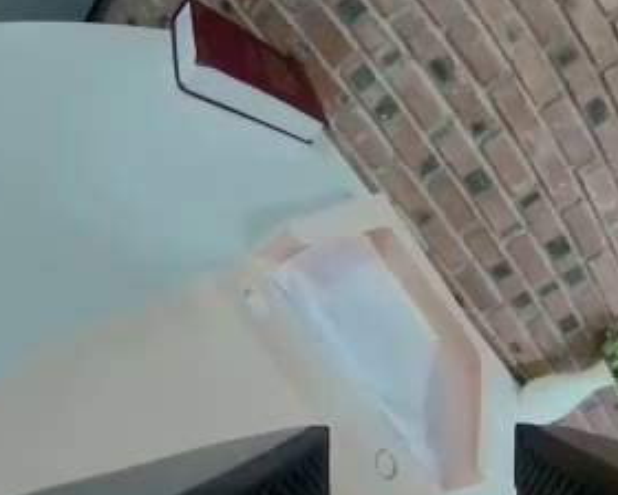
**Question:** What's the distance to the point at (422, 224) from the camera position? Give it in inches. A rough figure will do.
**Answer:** 25 in

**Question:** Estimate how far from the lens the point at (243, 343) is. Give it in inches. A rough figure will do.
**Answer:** 11 in

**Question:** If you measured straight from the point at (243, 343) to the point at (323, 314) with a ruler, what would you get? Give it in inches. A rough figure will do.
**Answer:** 4 in

